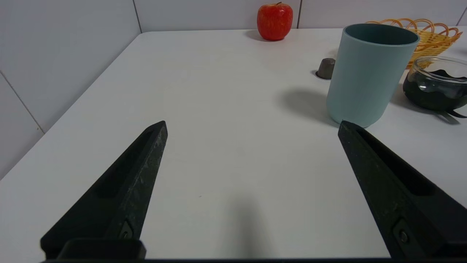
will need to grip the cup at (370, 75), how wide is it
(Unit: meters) About 0.069 meters, judging by the image.
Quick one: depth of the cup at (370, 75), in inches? About 9.1 inches from the camera.
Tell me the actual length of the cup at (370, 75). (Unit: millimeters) I make the cup at (370, 75) about 119 millimeters.
